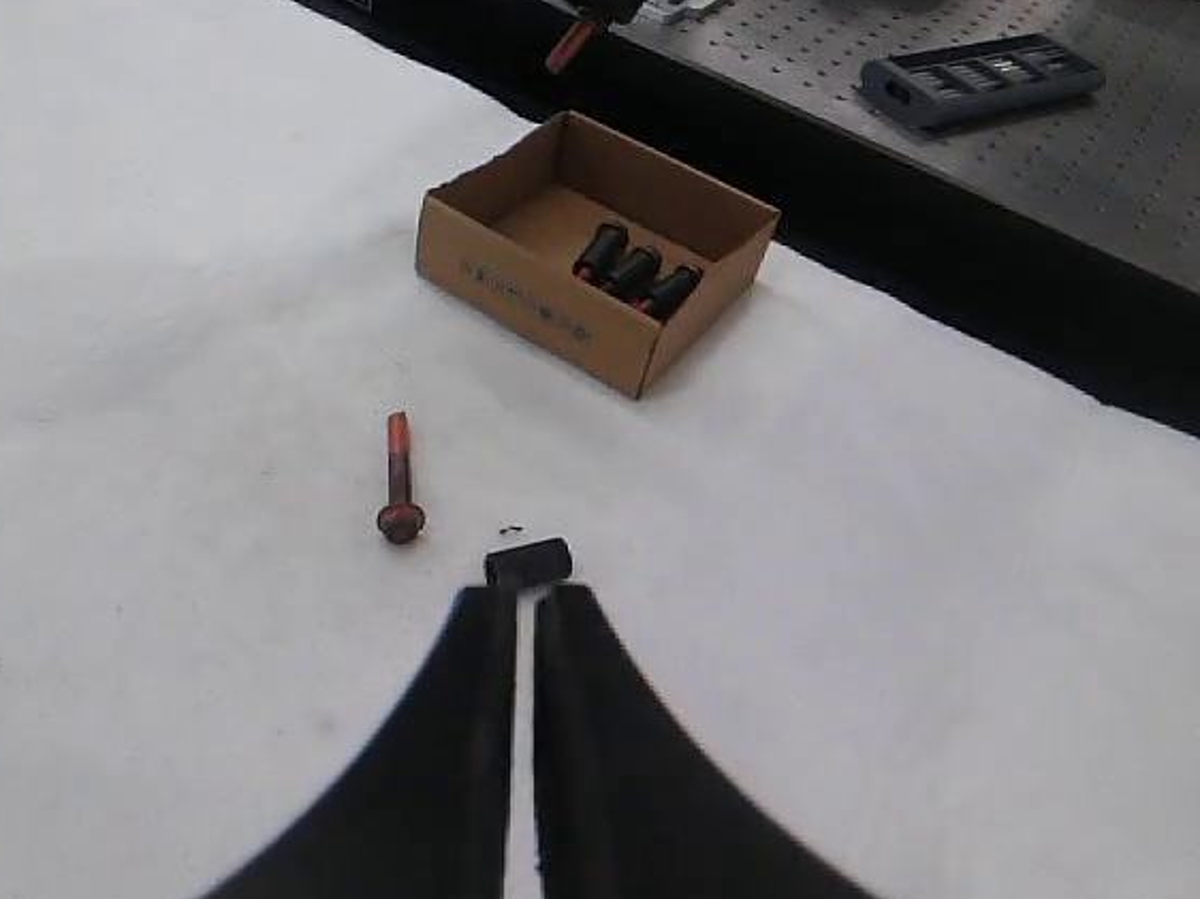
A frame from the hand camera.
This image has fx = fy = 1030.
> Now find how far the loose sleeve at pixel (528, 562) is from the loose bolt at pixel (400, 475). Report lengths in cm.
about 7.2 cm
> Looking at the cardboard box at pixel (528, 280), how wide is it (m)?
about 0.169 m
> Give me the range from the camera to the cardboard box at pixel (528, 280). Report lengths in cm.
about 54.9 cm
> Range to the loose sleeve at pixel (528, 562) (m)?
about 0.446 m
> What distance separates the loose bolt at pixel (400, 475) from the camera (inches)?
about 18.6 in
